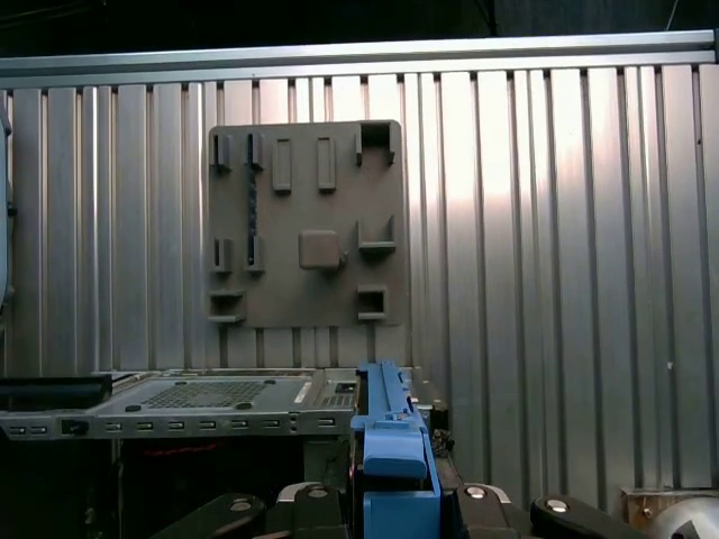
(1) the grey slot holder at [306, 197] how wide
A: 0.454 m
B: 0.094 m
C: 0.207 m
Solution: C: 0.207 m
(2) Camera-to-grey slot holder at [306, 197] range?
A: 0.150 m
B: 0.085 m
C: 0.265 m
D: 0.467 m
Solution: D: 0.467 m
